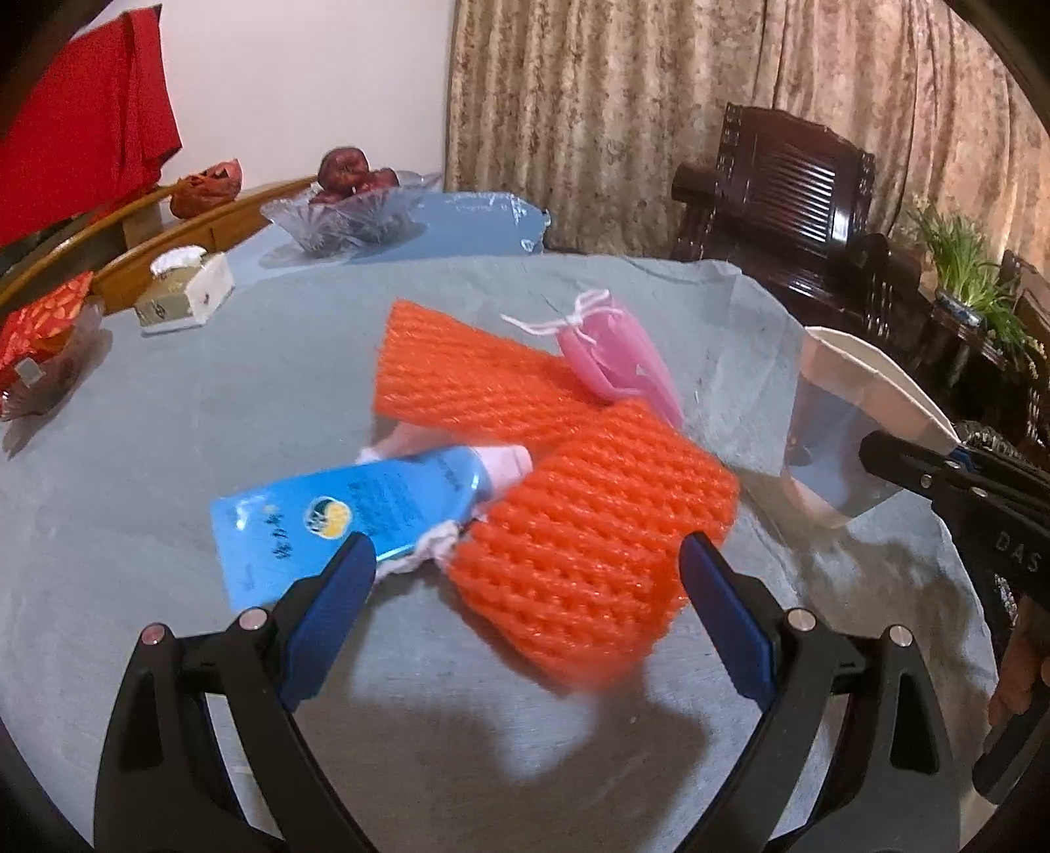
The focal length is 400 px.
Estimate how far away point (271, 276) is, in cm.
42.8
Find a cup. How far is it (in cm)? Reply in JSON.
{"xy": [847, 407], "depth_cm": 13.2}
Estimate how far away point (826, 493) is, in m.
0.149
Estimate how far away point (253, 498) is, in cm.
12.7
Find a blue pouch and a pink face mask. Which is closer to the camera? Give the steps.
Blue pouch: at (342, 512), depth ≈ 13.9 cm
Pink face mask: at (617, 355), depth ≈ 19.4 cm
Comparison: 13.9 < 19.4
Closer to the camera: blue pouch
